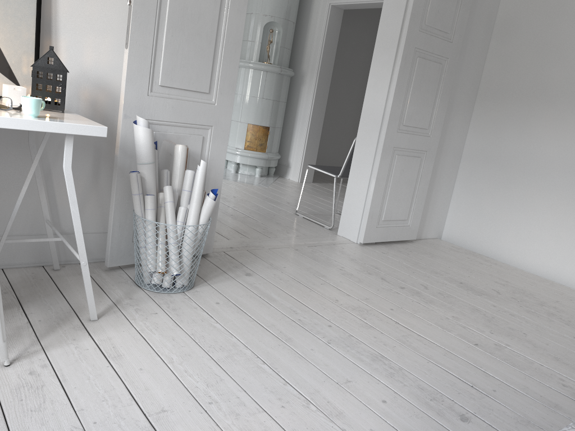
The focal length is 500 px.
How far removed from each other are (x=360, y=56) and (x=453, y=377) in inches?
243

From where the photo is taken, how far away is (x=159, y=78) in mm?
2409

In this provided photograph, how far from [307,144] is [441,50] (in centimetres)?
265

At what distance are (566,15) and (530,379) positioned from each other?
2.89 meters

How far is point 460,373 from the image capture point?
6.81 feet

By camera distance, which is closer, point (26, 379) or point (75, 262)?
point (26, 379)

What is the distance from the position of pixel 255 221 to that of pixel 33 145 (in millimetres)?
2030

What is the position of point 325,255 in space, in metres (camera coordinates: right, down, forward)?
(0.26, 0.28, 3.41)

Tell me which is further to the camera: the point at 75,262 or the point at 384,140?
the point at 384,140

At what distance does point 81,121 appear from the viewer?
181 centimetres

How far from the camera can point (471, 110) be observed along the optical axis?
169 inches

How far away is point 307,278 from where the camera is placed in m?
2.89

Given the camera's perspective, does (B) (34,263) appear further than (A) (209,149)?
No

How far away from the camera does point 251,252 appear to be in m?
3.19

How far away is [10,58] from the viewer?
2.05 m

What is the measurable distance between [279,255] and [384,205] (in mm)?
1049

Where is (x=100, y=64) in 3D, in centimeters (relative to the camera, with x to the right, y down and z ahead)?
(-88, -70, 235)

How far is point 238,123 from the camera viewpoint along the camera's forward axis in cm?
597

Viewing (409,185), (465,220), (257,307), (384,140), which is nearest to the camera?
(257,307)

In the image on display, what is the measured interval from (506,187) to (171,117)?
2868 millimetres

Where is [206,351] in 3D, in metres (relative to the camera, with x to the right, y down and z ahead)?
(-0.31, 0.53, 1.90)

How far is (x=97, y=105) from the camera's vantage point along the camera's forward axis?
94.0 inches

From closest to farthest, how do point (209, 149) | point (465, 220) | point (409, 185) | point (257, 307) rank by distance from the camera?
point (257, 307) < point (209, 149) < point (409, 185) < point (465, 220)
